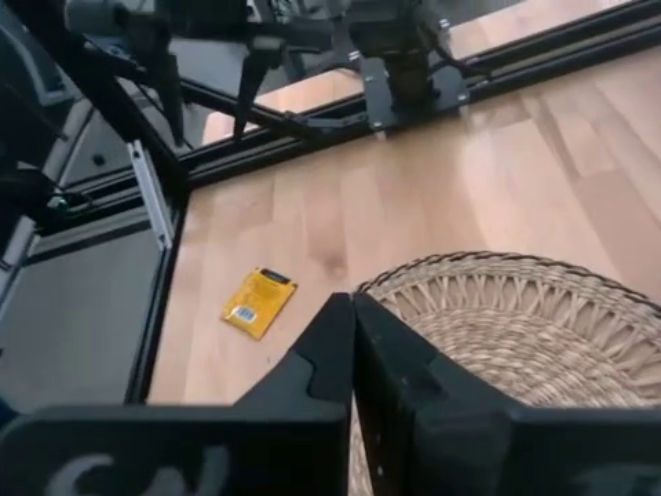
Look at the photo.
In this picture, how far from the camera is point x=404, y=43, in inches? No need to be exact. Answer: 19 in
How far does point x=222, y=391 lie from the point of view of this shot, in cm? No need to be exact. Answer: 45 cm
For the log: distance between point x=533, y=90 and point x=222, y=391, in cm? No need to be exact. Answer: 51 cm
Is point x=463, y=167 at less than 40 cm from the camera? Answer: no
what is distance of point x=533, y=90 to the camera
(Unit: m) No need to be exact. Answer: 0.56 m
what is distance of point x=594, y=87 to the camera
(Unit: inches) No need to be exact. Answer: 21 in
